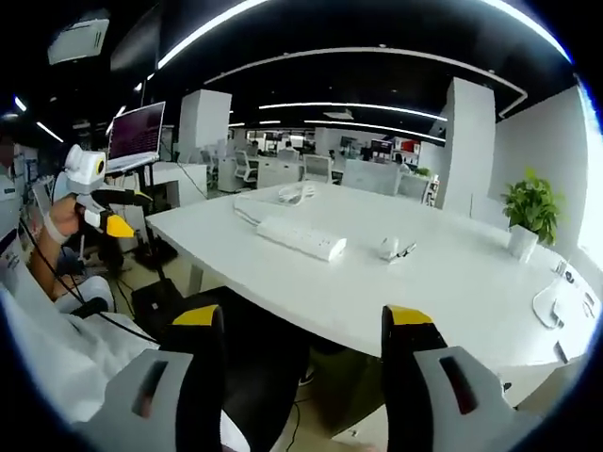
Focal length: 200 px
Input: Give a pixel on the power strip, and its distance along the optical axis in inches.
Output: <301, 238>, 17.1 inches
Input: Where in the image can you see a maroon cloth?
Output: I can't find the maroon cloth in this picture.
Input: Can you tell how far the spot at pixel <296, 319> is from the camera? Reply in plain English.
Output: In this image, the depth of the spot at pixel <296, 319> is roughly 10.2 inches.
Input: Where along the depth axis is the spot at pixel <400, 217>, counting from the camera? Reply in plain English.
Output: The spot at pixel <400, 217> has a depth from the camera of 29.4 inches.
